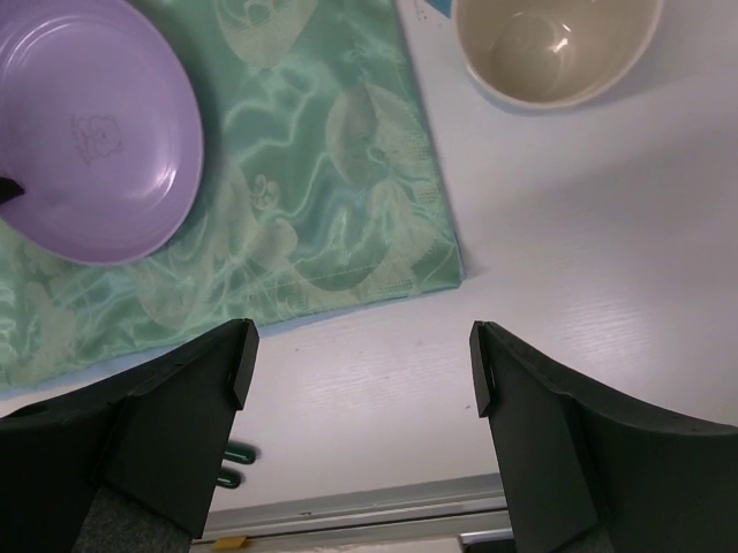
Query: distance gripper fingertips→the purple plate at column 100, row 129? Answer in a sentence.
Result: The purple plate at column 100, row 129 is located 31.6 cm from the end effector's fingertips.
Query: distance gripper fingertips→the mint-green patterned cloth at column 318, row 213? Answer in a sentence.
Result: The mint-green patterned cloth at column 318, row 213 is located 19.1 cm from the end effector's fingertips.
